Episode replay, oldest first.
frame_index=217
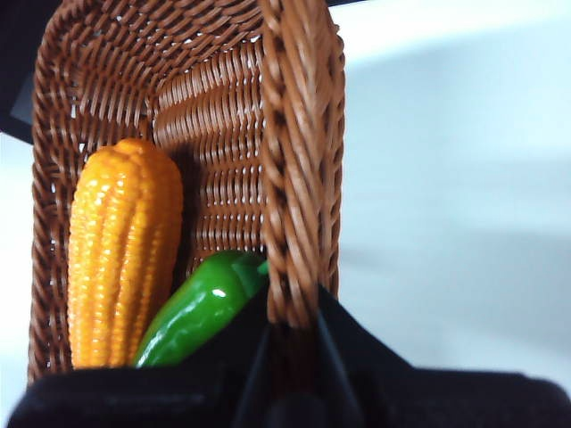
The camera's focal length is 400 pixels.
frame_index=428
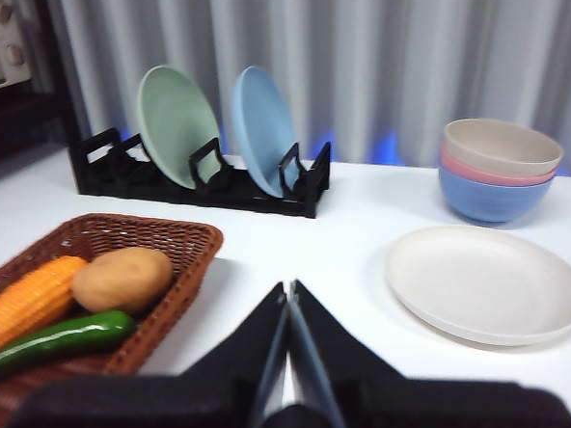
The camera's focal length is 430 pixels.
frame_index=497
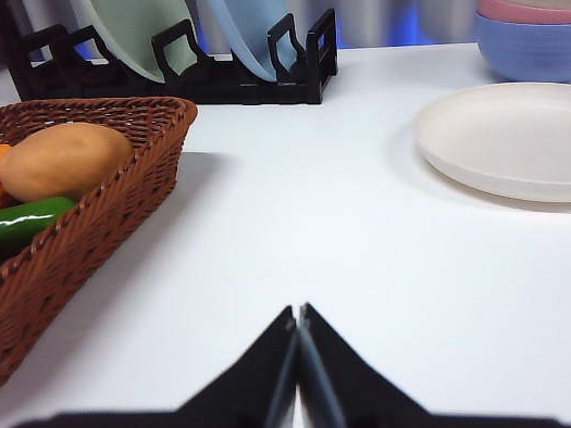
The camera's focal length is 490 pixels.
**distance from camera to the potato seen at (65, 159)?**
13.4 in

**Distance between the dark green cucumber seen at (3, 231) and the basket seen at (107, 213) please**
2.7 in

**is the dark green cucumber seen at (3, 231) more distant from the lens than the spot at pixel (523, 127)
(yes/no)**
No

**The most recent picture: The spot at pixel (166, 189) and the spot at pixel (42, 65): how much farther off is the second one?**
9.9 in

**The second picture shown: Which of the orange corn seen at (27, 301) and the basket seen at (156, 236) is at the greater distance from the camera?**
The basket

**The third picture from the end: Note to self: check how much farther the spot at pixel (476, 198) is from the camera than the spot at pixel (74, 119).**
1.8 in

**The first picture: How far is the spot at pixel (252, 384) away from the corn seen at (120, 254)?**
5.1 in

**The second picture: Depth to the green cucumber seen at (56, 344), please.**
14.5 in

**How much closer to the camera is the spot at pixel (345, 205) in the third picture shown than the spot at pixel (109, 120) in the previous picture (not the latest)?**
20.3 in

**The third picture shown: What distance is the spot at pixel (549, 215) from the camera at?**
13.1 in

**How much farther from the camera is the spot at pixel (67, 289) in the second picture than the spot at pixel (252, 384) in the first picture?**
13.2 in

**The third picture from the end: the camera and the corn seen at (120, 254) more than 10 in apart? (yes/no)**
No

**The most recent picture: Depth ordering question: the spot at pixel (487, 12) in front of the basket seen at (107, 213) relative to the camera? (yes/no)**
No

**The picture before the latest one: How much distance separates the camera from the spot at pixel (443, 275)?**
19.4 in

